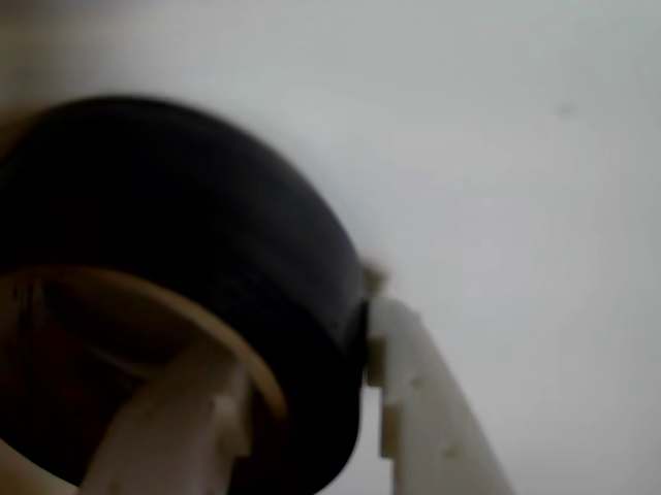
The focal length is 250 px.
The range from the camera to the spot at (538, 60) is 8 cm.
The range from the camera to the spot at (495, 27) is 7 cm.
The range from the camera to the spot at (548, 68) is 8 cm.
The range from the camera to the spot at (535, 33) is 7 cm.
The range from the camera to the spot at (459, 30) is 8 cm.
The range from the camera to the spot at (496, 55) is 8 cm.
